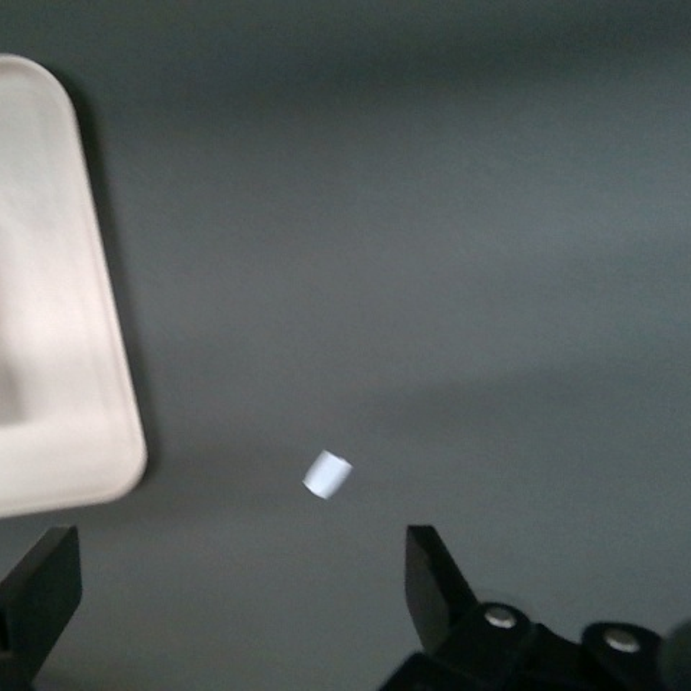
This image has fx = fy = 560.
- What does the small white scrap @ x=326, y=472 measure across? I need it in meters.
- Just about 0.025 m.
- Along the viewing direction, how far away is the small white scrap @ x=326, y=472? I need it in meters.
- Its depth is about 0.367 m.
